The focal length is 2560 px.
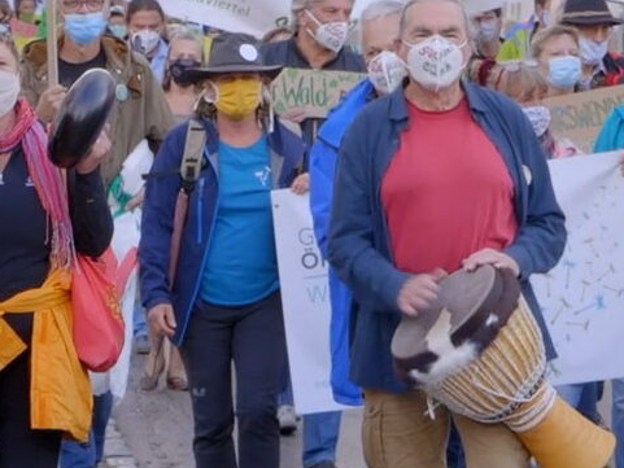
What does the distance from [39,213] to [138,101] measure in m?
4.06

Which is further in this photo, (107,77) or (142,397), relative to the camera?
(142,397)

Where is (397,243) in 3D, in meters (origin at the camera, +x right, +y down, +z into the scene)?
(0.23, 0.02, 6.76)

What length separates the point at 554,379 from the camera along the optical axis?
28.6ft

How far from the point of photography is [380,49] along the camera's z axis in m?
9.20

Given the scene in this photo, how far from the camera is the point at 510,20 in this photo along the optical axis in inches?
928

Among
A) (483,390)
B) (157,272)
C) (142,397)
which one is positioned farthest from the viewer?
(142,397)

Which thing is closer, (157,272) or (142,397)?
(157,272)

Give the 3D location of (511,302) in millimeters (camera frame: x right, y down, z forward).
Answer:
(510, 176, 6512)

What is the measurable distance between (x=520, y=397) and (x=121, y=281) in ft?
9.49

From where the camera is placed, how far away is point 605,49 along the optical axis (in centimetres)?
1321

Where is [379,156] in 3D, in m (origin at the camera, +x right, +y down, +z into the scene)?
(0.18, -0.21, 6.78)

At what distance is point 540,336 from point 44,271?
4.42ft

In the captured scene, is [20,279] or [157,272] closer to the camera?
[20,279]

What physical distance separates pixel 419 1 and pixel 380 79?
1.69m

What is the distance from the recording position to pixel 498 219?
22.2 feet

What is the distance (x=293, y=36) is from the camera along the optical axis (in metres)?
10.4

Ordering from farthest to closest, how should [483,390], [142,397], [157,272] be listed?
[142,397] > [157,272] > [483,390]

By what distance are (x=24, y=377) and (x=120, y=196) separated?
11.3 ft

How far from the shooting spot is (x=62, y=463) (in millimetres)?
9565

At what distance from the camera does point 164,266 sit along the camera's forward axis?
857 cm

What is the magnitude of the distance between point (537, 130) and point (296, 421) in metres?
2.78

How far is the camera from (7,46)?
22.9ft
